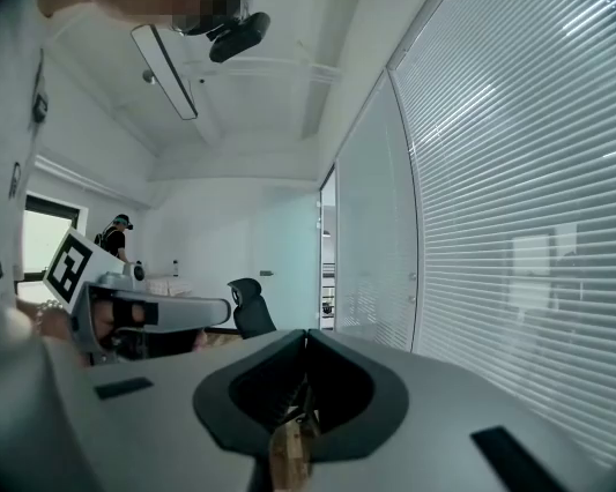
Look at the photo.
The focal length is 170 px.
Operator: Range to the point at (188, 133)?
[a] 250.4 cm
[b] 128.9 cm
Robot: a
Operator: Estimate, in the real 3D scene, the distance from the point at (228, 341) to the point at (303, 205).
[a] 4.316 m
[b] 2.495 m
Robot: b
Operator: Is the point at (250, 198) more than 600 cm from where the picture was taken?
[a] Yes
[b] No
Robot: b
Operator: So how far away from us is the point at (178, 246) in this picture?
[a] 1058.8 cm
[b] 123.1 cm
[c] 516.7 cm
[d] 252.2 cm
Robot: d
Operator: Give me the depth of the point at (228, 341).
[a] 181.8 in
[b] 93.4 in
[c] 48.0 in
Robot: b
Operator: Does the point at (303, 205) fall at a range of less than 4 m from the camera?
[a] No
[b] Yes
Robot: b
